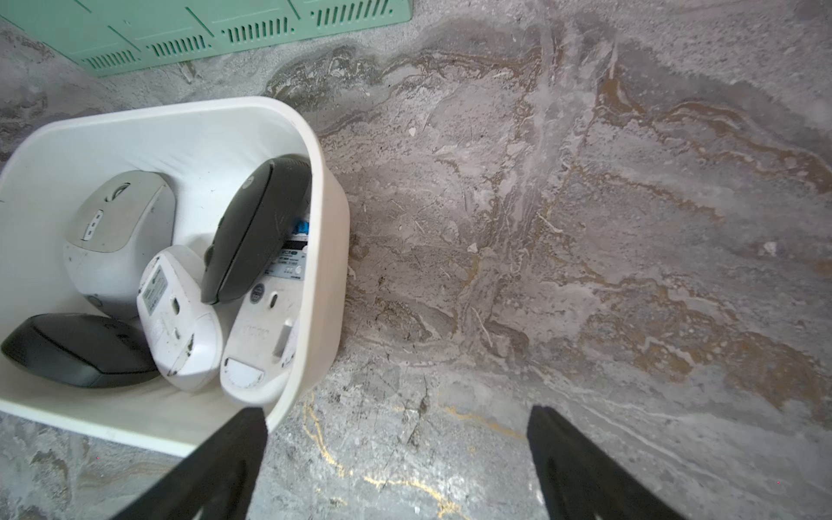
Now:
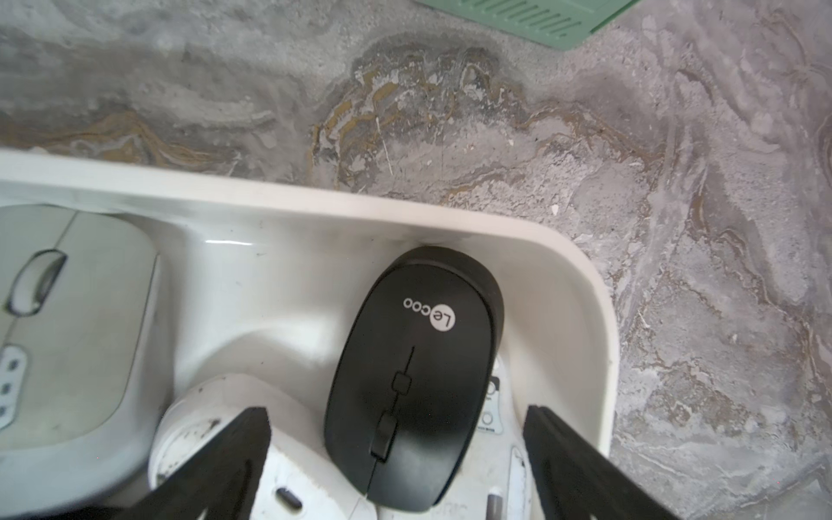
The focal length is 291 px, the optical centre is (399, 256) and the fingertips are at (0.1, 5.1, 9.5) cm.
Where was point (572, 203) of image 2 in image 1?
[429, 123]
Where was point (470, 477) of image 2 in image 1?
[275, 311]
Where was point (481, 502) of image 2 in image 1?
[278, 330]
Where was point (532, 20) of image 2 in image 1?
[362, 13]
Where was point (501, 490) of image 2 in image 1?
[291, 321]
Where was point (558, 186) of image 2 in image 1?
[413, 113]
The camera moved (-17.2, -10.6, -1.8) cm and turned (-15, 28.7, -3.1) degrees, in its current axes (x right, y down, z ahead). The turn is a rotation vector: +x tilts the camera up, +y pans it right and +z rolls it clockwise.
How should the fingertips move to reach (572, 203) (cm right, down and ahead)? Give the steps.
Match in image 1: (429, 123)
Lens distortion: small
Corrected for the turn = (429, 123) rotated by (15, -28.7, 3.1) degrees = (279, -4)
Disparity in x = 279 − 572 = -293 px
Pixels from centre = 279 − 399 = -120 px
Depth = (focal length × move right − pixels from centre × move ahead) / disparity = (291 × (-17.2) − (-120) × (-1.8)) / (-293) = (-5005.2 − 216) / (-293) = -5221.2 / (-293) = 17.8 cm
Right of the camera ≈ 10.6 cm
Down from the camera ≈ -3.0 cm
Offset = (right, down, depth) − fingertips = (10.6, -3.0, 17.8) − (0.1, 5.1, 9.5) = (10.5, -8.1, 8.3) cm
If I closed now, would that point be between the fingertips? no
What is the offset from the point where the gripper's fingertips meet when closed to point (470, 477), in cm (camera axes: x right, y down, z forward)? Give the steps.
Match in image 1: (275, 311)
Lens distortion: small
Corrected for the turn = (275, 311) rotated by (15, -28.7, 3.1) degrees = (32, 225)
Disparity in x = 32 − 470 = -438 px
Pixels from centre = 32 − 399 = -367 px
Depth = (focal length × move right − pixels from centre × move ahead) / disparity = (291 × (-17.2) − (-367) × (-1.8)) / (-438) = (-5005.2 − 660.6) / (-438) = -5665.8 / (-438) = 12.9 cm
Right of the camera ≈ 3.2 cm
Down from the camera ≈ 9.2 cm
Offset = (right, down, depth) − fingertips = (3.2, 9.2, 12.9) − (0.1, 5.1, 9.5) = (3.1, 4.1, 3.4) cm
If I closed now, would that point be between the fingertips? no
